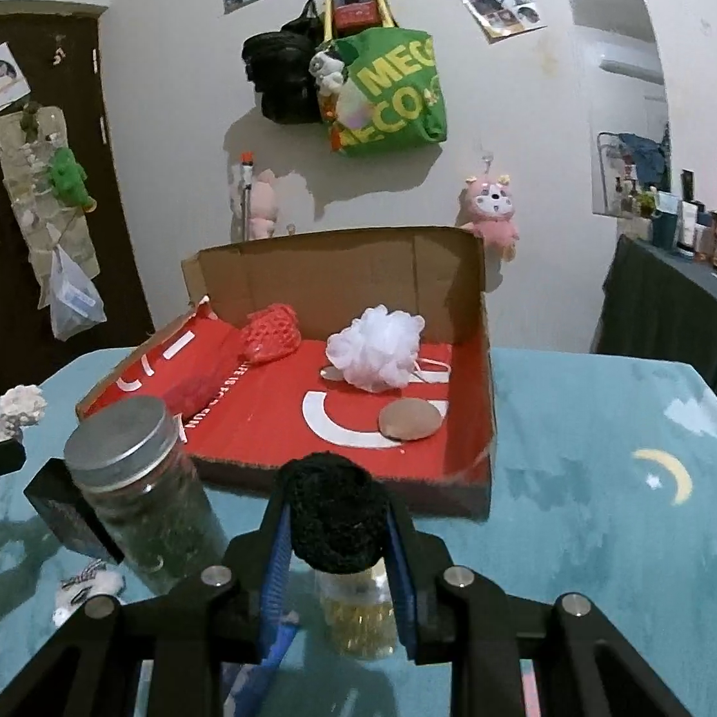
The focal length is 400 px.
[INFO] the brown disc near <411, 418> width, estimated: 54 millimeters
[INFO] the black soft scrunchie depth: 109 millimeters
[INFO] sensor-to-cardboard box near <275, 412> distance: 370 millimeters
